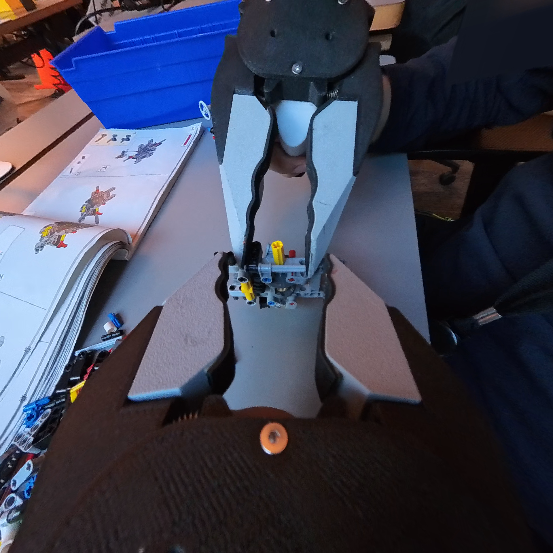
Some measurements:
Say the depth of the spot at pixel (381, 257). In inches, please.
8.4 in
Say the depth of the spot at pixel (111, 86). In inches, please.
14.0 in
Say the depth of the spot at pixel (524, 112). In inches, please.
9.7 in
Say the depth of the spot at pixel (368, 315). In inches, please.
3.4 in
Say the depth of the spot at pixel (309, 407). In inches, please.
6.2 in
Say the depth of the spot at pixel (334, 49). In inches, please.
4.9 in
